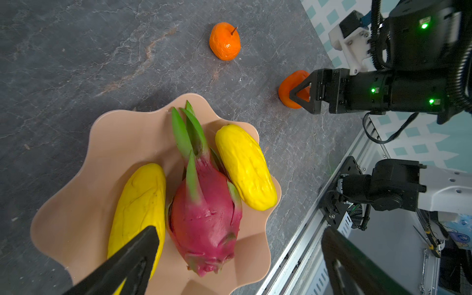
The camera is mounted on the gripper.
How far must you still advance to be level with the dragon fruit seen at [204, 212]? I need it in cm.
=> 6.3 centimetres
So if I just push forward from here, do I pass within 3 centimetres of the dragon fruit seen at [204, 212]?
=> no
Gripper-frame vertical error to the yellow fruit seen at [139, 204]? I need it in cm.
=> down by 4.3 centimetres
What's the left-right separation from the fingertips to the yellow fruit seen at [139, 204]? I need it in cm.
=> left by 10.1 centimetres
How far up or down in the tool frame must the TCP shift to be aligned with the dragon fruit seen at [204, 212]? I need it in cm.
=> down by 5.0 centimetres
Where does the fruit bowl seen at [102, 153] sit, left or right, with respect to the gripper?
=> left
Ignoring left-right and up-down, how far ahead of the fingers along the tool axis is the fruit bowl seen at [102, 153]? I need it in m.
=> 0.092 metres
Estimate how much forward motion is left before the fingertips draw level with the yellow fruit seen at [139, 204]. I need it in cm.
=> 6.6 centimetres
